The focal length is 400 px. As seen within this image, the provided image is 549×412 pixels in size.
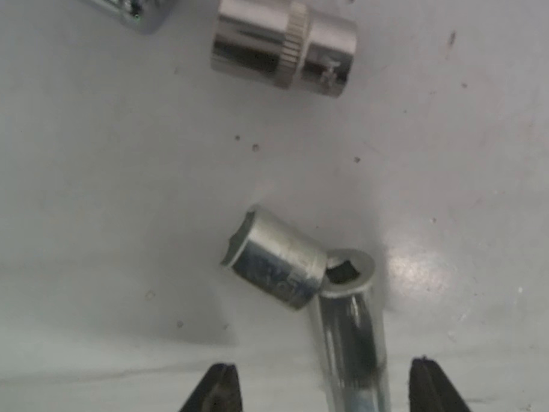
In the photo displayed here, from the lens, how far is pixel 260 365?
4.73 inches

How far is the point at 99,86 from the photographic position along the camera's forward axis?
0.083 metres

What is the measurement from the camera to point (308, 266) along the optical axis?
0.310 feet

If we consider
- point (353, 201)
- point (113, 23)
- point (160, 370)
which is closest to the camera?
point (113, 23)

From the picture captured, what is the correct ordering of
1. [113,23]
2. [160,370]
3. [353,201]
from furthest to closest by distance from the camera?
[160,370]
[353,201]
[113,23]

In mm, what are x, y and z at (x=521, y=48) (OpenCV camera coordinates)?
(54, -32, 81)

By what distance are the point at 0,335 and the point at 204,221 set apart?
57 millimetres

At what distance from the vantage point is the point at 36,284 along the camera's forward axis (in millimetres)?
103

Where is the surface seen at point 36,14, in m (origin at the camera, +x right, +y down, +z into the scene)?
(-0.044, -0.034, 0.076)

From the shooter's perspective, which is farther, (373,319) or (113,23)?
(373,319)

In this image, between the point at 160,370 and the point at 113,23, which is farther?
the point at 160,370

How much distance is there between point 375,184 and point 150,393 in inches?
3.21

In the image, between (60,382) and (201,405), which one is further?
(60,382)

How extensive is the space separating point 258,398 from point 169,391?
0.082ft

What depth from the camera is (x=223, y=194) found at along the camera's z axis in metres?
0.096

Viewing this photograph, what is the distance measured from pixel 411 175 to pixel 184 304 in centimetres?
6.4

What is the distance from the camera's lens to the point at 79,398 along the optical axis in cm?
12.0

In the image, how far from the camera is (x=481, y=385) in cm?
12.8

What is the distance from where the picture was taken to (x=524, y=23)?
78 millimetres

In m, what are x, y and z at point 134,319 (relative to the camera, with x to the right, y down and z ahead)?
(-0.035, 0.026, 0.110)

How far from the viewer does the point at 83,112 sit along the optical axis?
0.279ft

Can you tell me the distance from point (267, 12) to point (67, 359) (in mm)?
96
